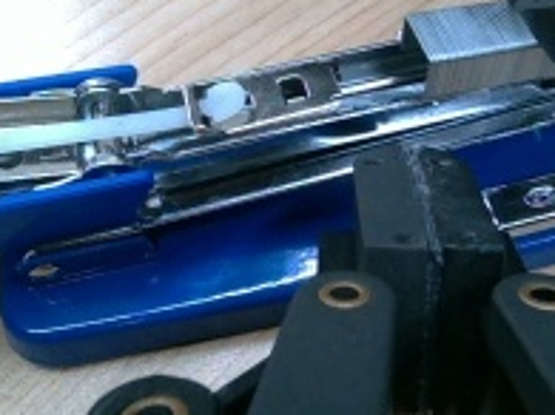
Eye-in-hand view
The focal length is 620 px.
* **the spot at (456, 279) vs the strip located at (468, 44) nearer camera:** spot at (456, 279)
